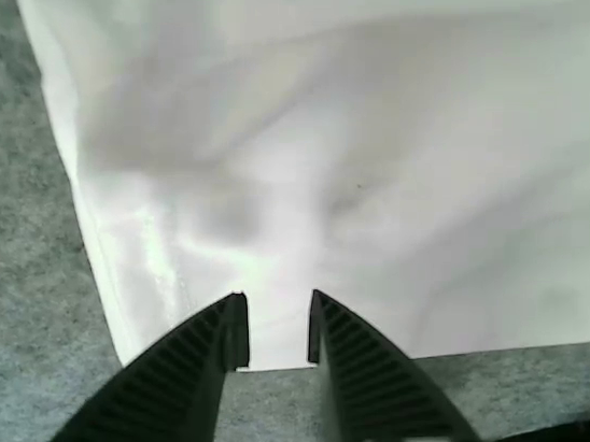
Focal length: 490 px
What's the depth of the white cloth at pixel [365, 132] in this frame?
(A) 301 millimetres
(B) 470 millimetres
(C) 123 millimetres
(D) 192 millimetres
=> (C) 123 millimetres
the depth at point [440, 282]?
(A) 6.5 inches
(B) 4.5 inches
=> (A) 6.5 inches
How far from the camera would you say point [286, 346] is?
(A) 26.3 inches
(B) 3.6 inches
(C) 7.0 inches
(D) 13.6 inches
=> (C) 7.0 inches
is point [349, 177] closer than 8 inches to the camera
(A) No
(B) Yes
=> (B) Yes
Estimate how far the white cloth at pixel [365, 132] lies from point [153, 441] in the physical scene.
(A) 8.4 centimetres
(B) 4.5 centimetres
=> (A) 8.4 centimetres
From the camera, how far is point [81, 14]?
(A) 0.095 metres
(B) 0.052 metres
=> (A) 0.095 metres
